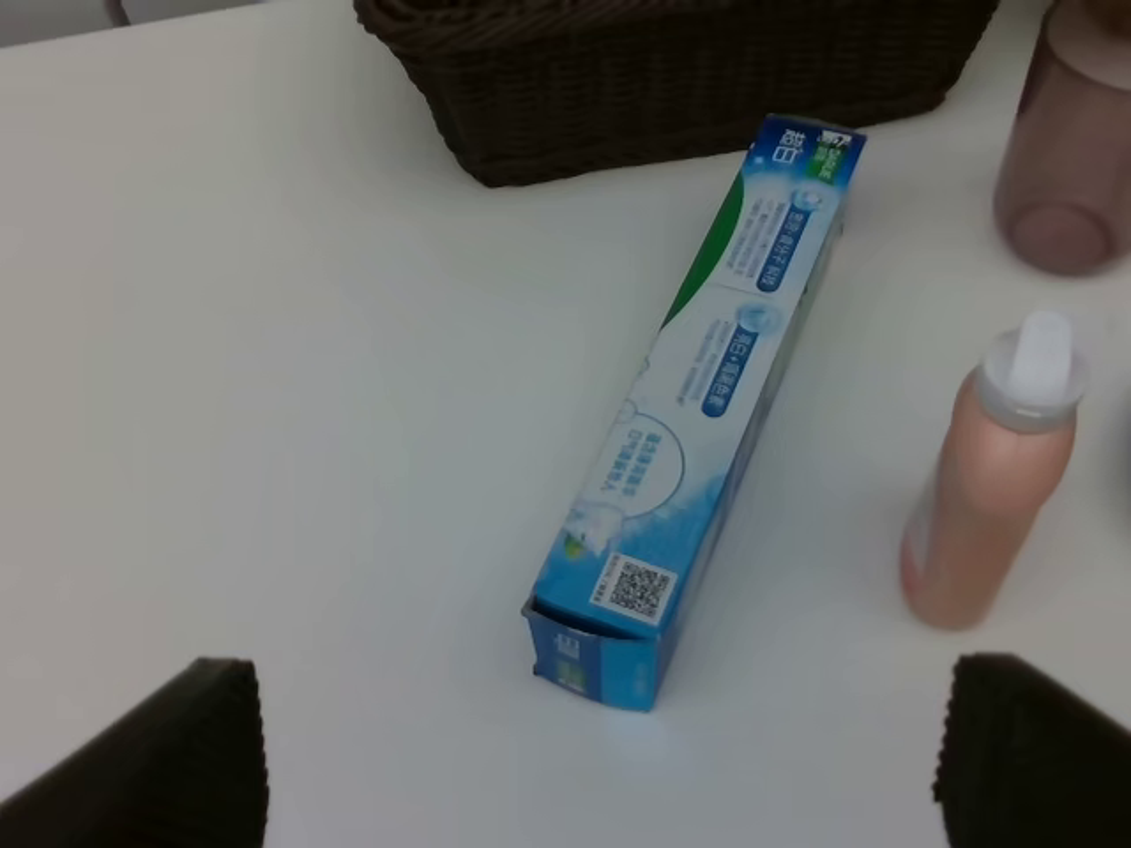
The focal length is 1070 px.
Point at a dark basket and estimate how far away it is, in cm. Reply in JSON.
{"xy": [543, 89], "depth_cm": 44.8}
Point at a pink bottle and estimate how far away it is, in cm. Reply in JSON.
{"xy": [1008, 449], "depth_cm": 29.2}
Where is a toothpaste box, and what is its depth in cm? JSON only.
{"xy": [626, 564], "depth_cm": 31.8}
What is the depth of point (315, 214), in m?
0.493
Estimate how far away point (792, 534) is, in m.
0.388
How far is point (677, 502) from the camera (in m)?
0.329
